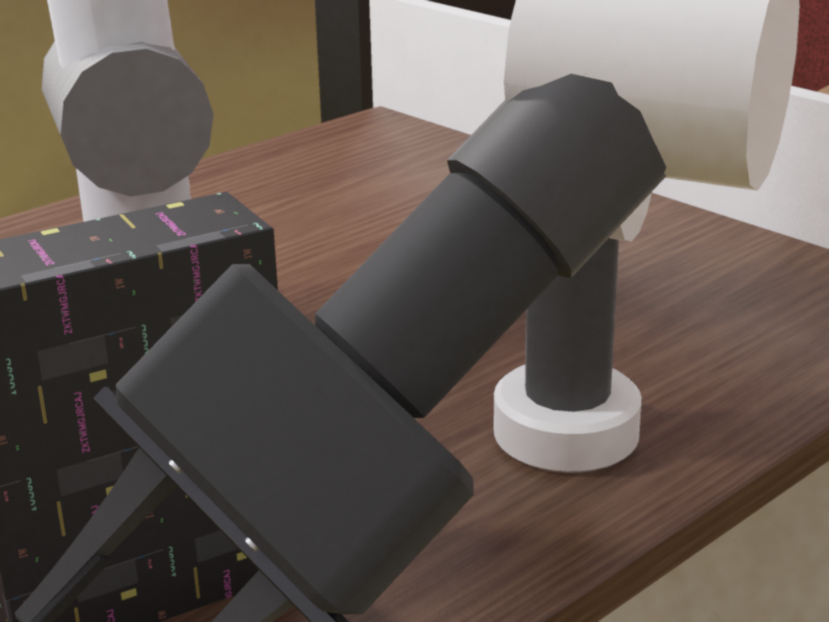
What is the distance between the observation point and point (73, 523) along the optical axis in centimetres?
66.9

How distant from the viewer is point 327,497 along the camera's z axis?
39.4 cm

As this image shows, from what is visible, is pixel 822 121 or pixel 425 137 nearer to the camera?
pixel 822 121

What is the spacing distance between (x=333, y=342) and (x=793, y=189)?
2.696 ft

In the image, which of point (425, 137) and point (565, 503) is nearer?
point (565, 503)

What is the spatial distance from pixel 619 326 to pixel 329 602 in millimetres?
659

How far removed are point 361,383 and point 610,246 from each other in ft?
1.39

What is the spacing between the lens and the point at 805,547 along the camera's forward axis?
1.26 metres

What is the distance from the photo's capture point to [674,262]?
1.12 metres

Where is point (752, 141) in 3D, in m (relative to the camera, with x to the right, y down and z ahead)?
(0.103, -0.052, 0.411)

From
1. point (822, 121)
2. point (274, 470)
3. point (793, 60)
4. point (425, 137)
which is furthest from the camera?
point (425, 137)

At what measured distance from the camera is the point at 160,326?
65.1 cm

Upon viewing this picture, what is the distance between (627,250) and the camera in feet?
3.76

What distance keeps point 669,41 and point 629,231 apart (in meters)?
0.39

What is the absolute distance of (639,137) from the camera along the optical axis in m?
0.41

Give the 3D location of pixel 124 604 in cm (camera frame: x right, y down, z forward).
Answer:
(-15.1, 15.3, 70.3)

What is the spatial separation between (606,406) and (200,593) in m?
0.28

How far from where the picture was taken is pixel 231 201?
0.69 metres

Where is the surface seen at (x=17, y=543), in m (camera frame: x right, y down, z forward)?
(-0.194, 0.113, 0.657)

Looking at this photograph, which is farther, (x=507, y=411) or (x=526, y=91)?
(x=507, y=411)

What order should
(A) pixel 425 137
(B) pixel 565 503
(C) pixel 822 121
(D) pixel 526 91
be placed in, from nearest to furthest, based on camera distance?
1. (D) pixel 526 91
2. (B) pixel 565 503
3. (C) pixel 822 121
4. (A) pixel 425 137

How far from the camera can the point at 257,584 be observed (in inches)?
16.14

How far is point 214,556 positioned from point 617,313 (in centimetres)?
43.3
